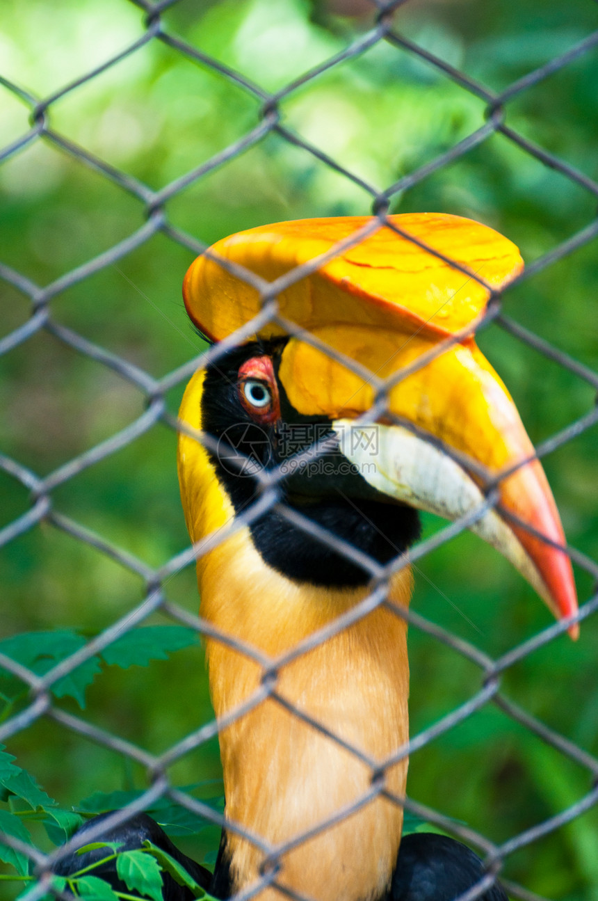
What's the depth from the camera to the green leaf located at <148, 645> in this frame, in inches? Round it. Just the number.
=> 27
